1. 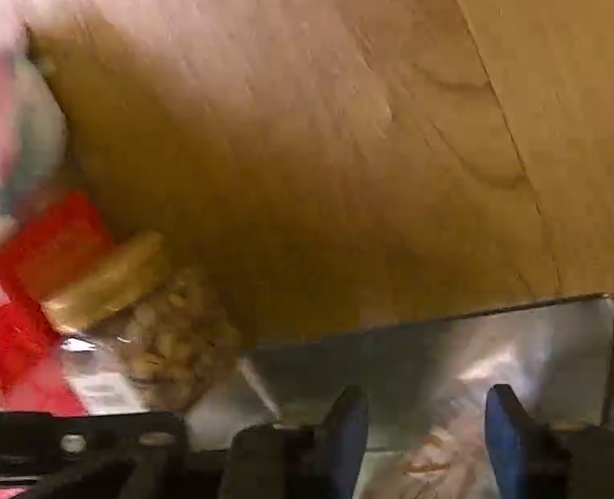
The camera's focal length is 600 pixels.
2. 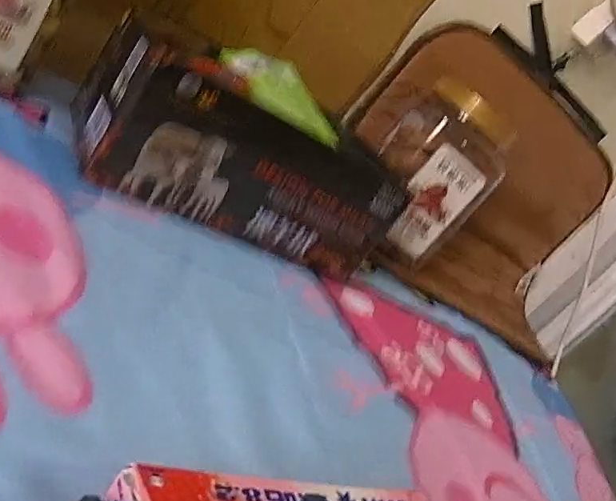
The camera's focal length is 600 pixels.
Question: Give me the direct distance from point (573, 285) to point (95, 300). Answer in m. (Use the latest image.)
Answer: 0.678

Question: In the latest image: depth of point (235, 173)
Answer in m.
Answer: 0.325

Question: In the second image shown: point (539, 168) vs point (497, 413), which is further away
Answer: point (539, 168)

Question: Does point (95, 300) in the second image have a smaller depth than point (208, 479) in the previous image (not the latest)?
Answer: No.

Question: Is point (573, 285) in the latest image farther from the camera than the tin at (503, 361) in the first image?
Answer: Yes.

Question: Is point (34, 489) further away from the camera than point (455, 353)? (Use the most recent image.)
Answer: No.

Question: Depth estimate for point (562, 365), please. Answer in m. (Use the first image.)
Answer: 0.196

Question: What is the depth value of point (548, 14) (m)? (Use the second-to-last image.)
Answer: 0.238

